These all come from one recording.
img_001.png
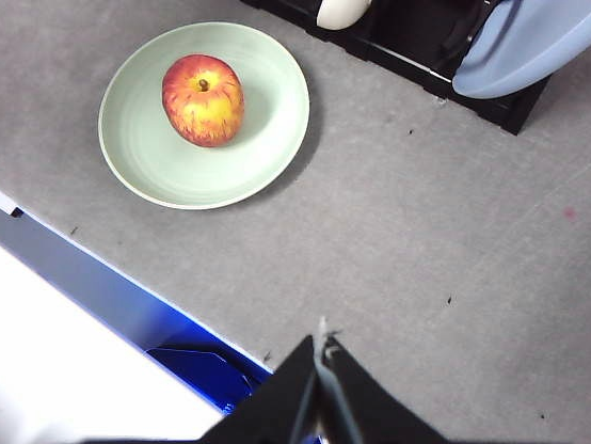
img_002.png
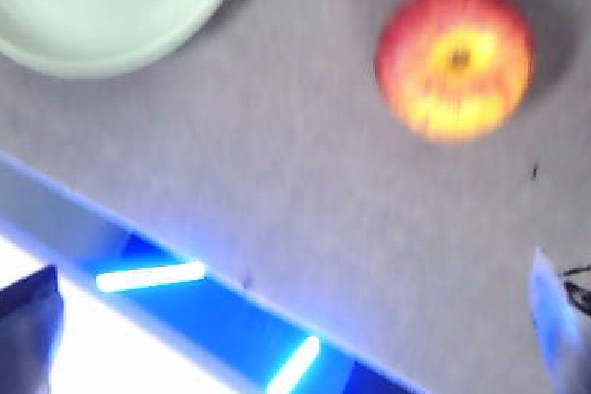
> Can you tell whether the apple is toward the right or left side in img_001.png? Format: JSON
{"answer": "left"}
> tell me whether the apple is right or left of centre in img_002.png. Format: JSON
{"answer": "right"}
